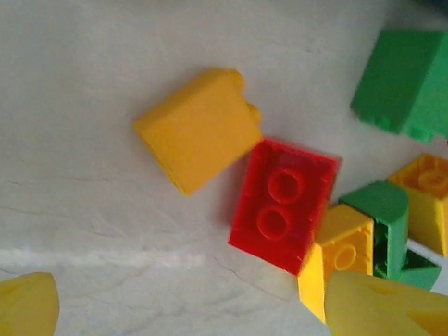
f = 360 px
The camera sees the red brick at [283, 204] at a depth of 5.7 inches.
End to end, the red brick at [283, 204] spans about 1.9 inches.
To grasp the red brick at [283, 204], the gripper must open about 1.3 inches.
